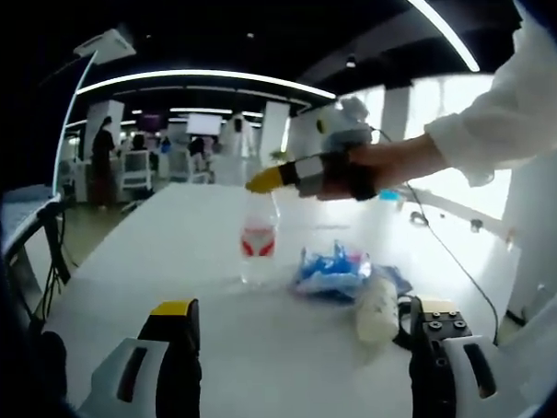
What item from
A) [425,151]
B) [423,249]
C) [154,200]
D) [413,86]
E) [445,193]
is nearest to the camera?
[425,151]

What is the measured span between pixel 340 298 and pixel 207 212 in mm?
495

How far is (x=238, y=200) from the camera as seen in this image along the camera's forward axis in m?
0.807

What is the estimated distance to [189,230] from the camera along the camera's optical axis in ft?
1.537

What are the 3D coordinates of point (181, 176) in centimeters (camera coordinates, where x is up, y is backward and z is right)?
(45.3, -243.4, -133.6)

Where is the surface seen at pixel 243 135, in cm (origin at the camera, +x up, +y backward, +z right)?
(104.6, -264.4, -51.6)

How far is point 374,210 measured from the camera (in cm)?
97.7

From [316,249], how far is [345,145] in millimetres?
292

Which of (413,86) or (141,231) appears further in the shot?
(413,86)

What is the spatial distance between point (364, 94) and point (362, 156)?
13.608 ft

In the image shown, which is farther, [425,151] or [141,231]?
[141,231]

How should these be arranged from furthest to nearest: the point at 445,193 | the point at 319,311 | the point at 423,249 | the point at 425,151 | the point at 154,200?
the point at 445,193
the point at 154,200
the point at 423,249
the point at 319,311
the point at 425,151

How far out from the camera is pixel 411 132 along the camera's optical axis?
2.312 metres

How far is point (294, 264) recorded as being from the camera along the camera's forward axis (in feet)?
1.259

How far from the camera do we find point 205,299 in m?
0.253

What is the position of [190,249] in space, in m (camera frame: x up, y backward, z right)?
(-0.083, -0.385, -0.192)

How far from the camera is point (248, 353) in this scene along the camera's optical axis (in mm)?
177

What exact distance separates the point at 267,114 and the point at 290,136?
117.0cm

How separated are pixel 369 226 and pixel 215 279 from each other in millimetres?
593

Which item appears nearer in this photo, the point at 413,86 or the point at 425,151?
the point at 425,151

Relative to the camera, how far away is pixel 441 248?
53.9cm

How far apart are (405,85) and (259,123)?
14.390ft

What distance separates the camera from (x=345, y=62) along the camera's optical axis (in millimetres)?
2653
